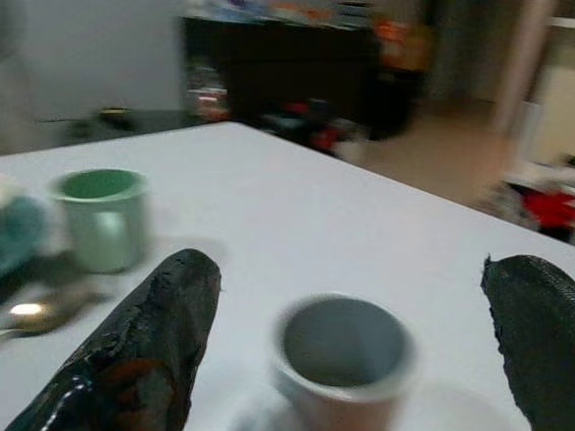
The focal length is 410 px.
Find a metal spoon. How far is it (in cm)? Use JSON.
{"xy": [42, 315], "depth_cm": 31.6}
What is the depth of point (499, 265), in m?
0.09
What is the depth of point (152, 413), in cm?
6.6
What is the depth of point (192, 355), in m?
0.08
